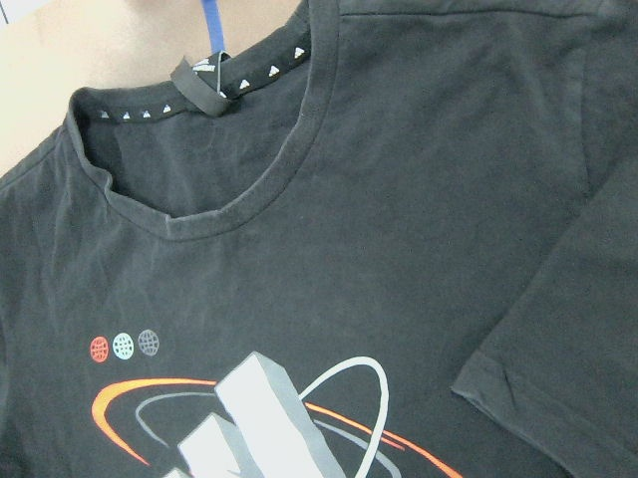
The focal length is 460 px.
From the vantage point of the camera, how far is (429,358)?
0.776ft

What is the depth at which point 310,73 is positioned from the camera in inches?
10.06

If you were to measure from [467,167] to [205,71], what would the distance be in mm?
166

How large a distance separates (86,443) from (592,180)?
1.173ft

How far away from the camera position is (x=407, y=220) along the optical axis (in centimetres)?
24.1

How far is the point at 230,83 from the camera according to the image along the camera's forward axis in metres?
0.280

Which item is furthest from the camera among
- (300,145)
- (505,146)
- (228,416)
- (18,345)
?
(18,345)

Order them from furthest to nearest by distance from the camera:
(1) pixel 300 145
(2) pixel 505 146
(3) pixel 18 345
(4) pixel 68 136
(3) pixel 18 345 > (4) pixel 68 136 > (1) pixel 300 145 > (2) pixel 505 146

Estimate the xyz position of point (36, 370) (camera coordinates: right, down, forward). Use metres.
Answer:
(-0.214, 0.101, 0.347)

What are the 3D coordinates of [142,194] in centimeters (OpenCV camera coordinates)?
(-12.0, -2.9, 30.9)

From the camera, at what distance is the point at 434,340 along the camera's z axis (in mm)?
235

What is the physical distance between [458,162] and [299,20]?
0.403 ft

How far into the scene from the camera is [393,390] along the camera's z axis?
244 mm

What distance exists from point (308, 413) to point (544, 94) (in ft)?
0.679

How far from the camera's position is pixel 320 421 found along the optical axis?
0.852 feet

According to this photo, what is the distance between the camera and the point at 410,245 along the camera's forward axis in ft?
0.788

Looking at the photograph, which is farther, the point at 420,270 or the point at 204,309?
the point at 204,309

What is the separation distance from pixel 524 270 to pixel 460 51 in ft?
0.371

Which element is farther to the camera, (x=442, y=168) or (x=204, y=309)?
(x=204, y=309)

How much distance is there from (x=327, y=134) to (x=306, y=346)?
0.120 meters

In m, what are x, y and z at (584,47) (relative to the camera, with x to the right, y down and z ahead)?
(0.121, -0.087, 0.210)

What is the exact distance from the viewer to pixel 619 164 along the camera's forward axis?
0.202 meters
